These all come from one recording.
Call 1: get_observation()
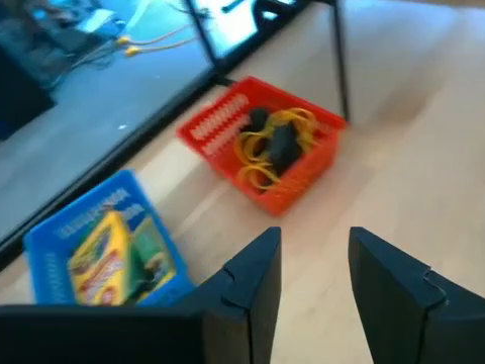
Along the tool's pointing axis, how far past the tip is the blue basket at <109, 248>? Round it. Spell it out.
seventeen centimetres
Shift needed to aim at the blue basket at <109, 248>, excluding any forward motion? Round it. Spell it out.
left seventeen centimetres; down ten centimetres
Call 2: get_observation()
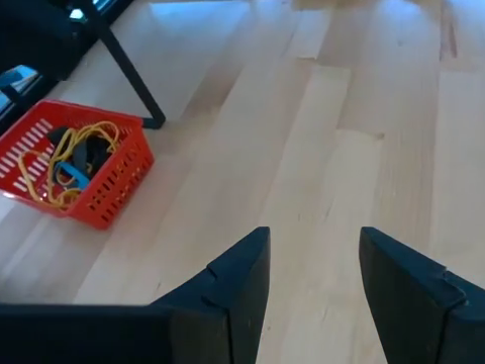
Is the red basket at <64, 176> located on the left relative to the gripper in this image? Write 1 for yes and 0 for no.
1
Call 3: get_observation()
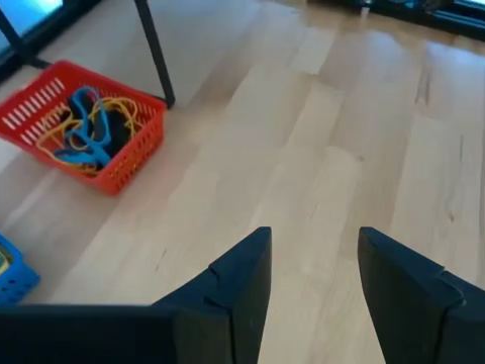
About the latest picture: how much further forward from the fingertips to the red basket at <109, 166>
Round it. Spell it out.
twenty centimetres
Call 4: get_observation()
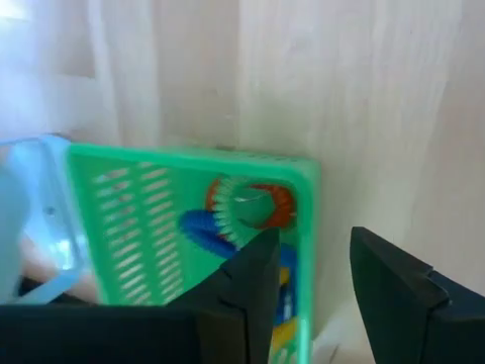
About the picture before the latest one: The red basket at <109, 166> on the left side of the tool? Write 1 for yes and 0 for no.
1
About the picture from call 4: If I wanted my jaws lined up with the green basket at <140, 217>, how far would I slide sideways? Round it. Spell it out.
left nine centimetres
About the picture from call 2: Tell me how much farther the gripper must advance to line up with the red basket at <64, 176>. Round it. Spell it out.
twenty-two centimetres
